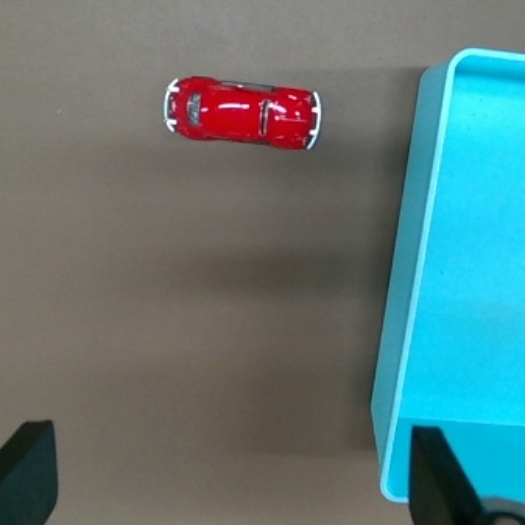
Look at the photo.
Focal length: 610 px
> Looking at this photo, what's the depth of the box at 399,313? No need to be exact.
0.43 metres.
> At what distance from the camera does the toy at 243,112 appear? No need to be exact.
0.43 metres.
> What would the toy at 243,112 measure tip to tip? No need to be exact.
0.12 metres.
